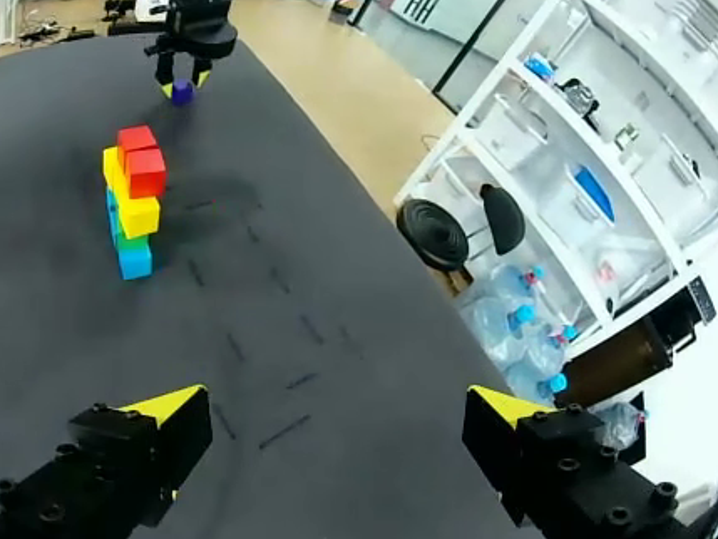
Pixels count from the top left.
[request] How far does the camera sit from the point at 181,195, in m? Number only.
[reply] 0.380
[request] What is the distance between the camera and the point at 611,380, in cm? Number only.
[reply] 130.3
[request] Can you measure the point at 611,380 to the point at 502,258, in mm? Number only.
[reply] 845
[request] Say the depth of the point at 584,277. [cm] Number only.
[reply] 121.9
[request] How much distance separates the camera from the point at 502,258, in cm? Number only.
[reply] 134.0
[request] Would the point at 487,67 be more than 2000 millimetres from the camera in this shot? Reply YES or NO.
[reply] YES.
